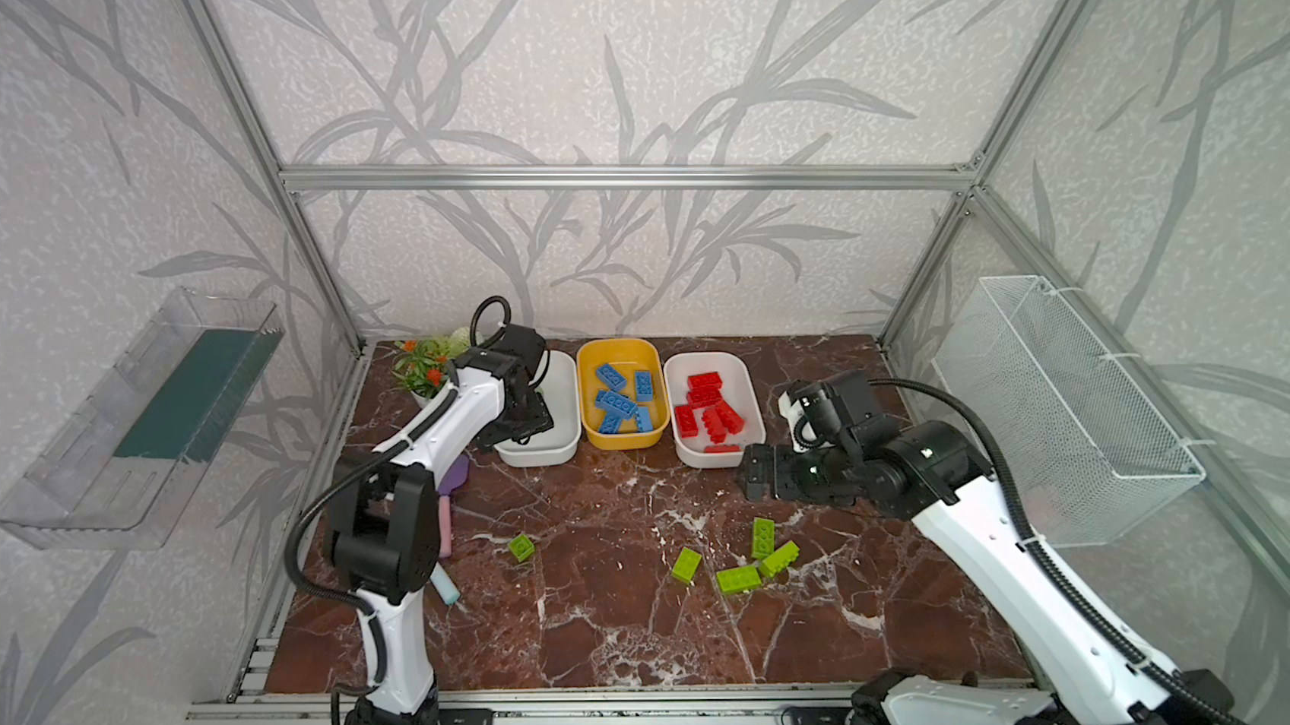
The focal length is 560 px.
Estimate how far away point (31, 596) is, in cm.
56.7
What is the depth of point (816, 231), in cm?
107.1
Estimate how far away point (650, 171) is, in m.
0.966
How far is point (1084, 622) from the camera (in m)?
0.406
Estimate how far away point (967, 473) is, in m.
0.471
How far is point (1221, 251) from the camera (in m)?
0.616
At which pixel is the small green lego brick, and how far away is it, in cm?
(688, 562), 90.1 cm
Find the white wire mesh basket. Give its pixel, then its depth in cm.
(1118, 472), 59.8 cm
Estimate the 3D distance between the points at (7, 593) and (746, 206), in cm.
111.4
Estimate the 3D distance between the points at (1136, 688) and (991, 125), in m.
0.862
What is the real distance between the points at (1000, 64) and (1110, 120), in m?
0.184
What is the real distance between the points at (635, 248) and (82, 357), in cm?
83.9
